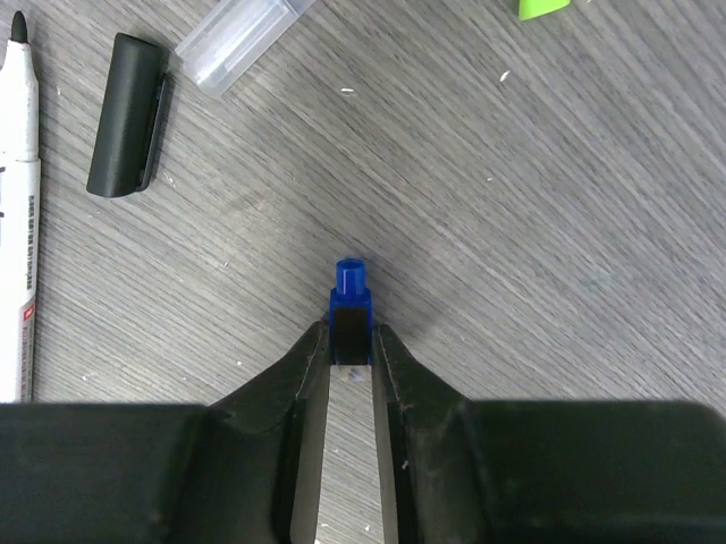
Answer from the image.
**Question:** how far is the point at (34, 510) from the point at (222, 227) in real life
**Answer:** 112 mm

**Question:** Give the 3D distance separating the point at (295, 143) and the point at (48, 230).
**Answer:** 81 mm

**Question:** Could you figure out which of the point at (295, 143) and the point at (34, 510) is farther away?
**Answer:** the point at (295, 143)

